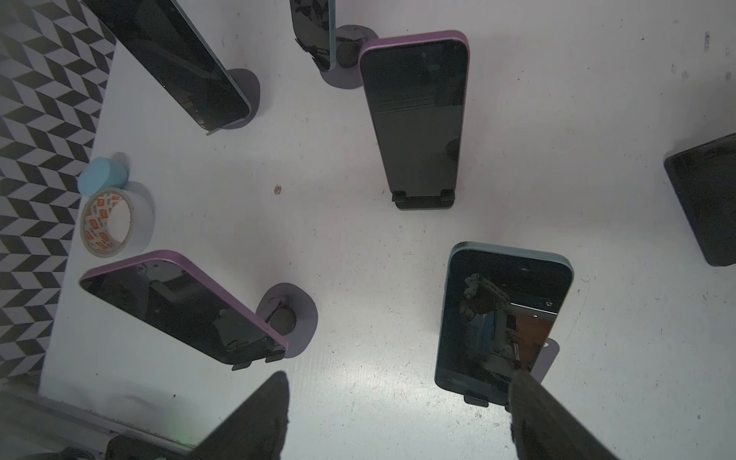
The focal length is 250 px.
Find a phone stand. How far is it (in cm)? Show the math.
Position in the image: (287, 309)
Opposite edges: (271, 287), (308, 343)
Apparent span = √((308 - 271)² + (343 - 287)²) = 67 px
Physical span ≈ 8.2 cm
Distance = focal length × physical span / apparent span = 250 × 8.2 / 67 = 30.6 cm
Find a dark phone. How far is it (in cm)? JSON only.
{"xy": [151, 26], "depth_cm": 25.6}
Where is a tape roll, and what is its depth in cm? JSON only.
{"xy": [103, 243], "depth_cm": 36.7}
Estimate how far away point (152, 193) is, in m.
0.378
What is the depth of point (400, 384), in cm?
29.6
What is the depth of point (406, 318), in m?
0.301
